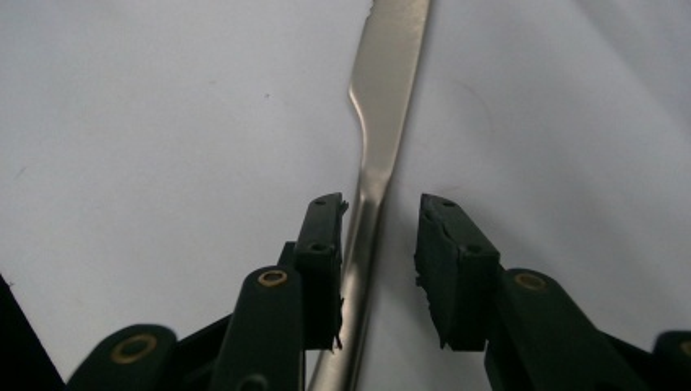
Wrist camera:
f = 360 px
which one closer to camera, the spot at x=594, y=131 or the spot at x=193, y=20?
The spot at x=594, y=131
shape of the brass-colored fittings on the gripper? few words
round, ring-like
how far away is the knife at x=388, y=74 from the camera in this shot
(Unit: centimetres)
About 12.1 cm
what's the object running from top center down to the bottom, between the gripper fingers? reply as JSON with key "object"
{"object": "knife"}
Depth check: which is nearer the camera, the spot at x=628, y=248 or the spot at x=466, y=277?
The spot at x=466, y=277
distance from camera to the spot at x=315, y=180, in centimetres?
About 12.4 cm
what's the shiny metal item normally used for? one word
cutting
